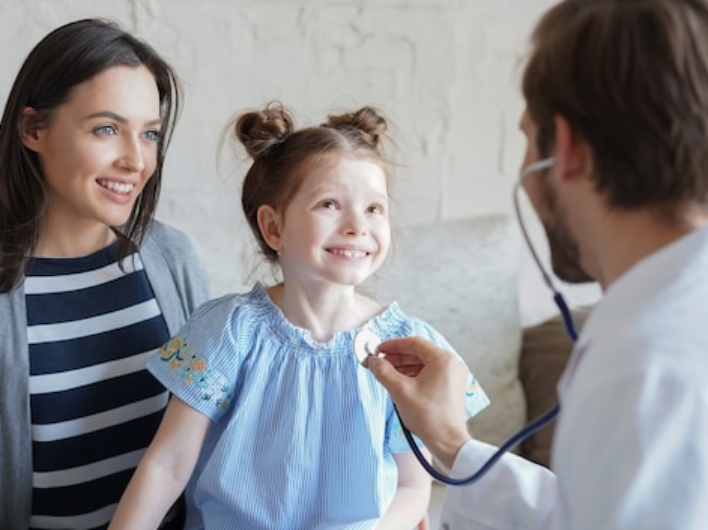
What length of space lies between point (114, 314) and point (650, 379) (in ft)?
3.13

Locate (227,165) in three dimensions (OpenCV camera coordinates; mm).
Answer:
(-281, -221, 2427)

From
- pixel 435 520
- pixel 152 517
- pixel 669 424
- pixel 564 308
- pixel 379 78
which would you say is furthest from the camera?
pixel 379 78

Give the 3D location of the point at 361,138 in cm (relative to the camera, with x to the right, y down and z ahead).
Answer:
(1, -17, 148)

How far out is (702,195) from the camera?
3.02 ft

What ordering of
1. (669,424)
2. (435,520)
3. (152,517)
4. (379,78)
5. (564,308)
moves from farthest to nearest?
1. (379,78)
2. (435,520)
3. (152,517)
4. (564,308)
5. (669,424)

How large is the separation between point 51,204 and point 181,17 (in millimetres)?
899

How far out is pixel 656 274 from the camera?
0.88 meters

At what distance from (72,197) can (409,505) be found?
62cm

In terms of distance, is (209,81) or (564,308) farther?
(209,81)

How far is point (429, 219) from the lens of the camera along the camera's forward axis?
2.58m

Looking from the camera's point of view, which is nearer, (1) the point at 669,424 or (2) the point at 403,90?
(1) the point at 669,424

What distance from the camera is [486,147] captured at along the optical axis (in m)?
2.59

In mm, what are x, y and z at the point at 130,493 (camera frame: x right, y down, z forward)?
(-282, 288, 1374)

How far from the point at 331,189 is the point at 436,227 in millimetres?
912

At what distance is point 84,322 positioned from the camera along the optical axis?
1.55 m

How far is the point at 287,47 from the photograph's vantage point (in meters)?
2.41

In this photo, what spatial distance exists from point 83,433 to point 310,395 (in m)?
0.36

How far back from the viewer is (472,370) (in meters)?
2.25

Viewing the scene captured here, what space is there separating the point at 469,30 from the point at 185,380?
1.43 metres

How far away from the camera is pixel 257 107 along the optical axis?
2409 mm

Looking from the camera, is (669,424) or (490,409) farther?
(490,409)

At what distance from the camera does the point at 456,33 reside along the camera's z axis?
2.52 m
